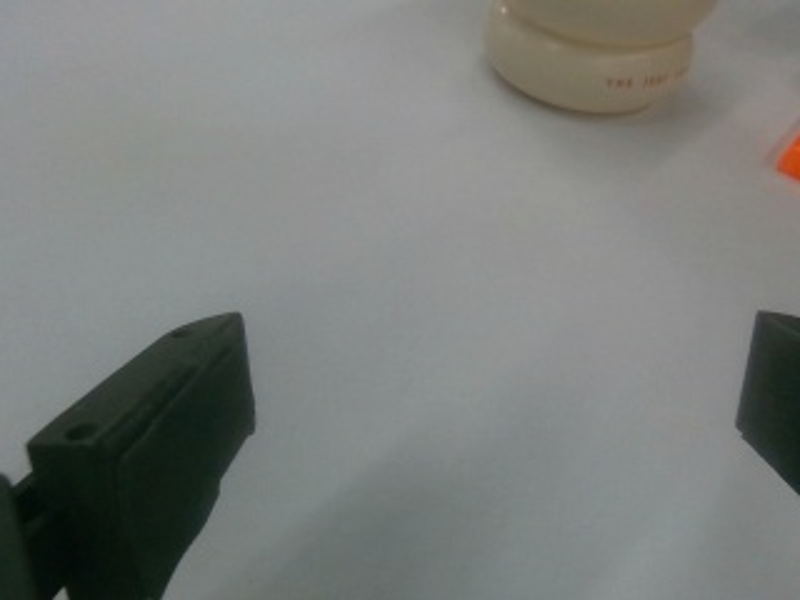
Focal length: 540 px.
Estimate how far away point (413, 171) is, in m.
0.22
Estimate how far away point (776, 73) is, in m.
0.30
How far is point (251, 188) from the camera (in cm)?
20.6
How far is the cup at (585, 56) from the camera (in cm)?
24.8
